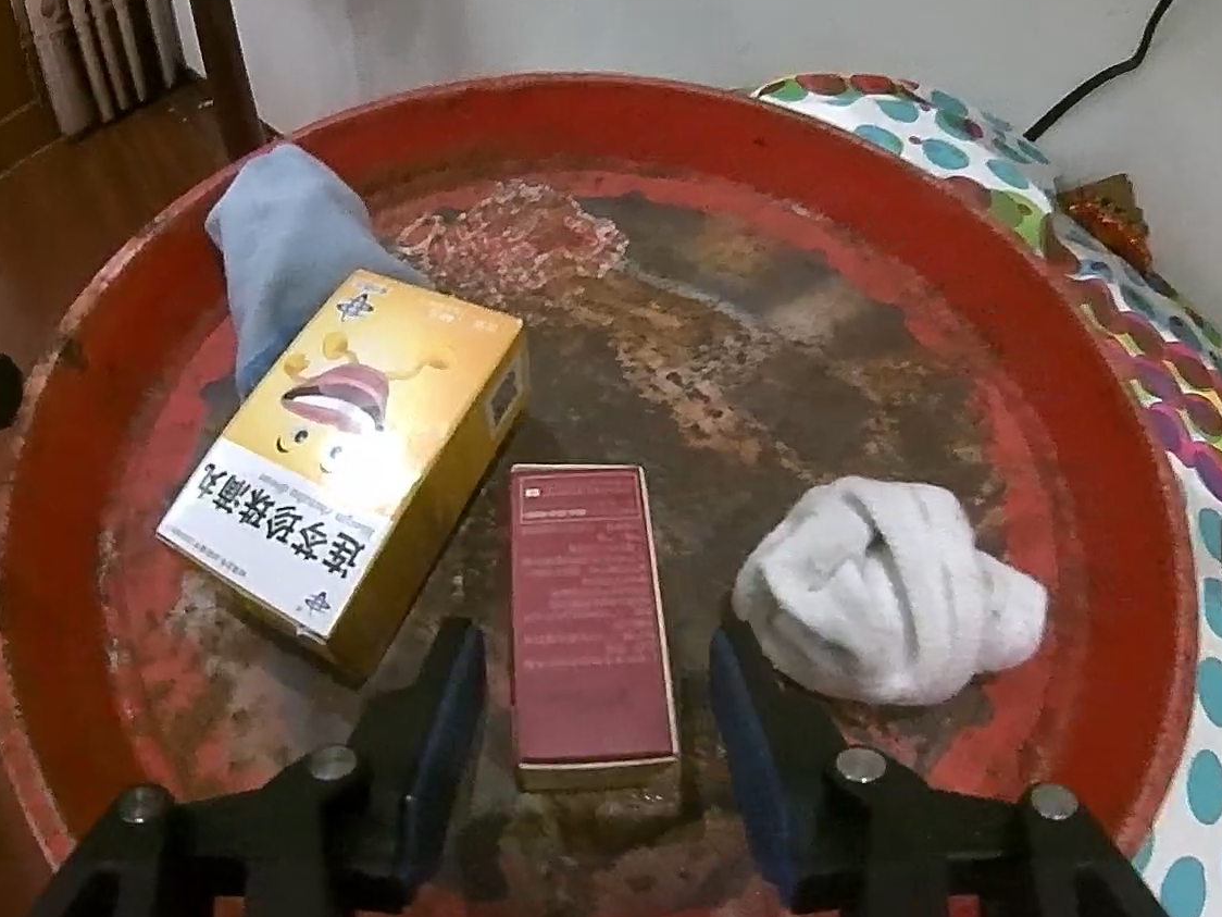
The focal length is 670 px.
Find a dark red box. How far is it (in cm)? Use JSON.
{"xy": [596, 723], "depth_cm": 10.8}
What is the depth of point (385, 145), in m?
0.23
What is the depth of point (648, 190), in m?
0.26
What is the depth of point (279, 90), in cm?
117.1
